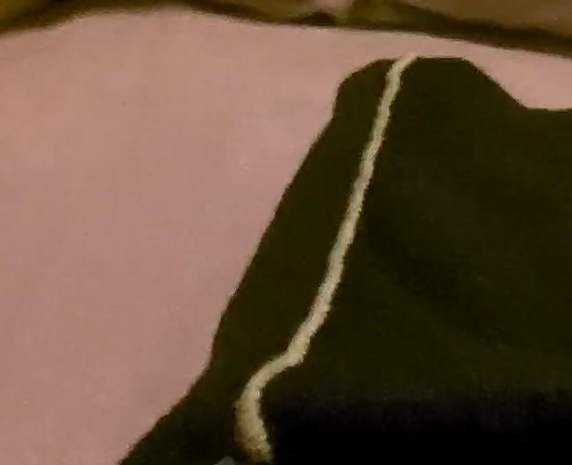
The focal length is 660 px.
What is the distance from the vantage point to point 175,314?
23.8 centimetres

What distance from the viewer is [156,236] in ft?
0.900

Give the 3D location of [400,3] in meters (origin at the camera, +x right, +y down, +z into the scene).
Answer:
(0.075, -0.162, 0.437)

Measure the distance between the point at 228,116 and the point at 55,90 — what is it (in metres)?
0.123

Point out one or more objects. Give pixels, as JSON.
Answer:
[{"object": "black garment", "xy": [570, 291]}]

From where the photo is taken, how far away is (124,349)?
0.743 ft

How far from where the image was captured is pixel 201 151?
1.064ft

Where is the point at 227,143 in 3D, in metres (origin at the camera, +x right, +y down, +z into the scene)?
(-0.030, -0.045, 0.328)

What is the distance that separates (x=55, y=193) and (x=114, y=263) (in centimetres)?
6.5

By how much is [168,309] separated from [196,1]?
1.056 feet

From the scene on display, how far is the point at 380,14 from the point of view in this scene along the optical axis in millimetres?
446

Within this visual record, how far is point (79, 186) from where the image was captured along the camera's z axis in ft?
1.007

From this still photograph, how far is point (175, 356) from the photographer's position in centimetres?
22.3

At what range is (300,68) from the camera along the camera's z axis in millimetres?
393
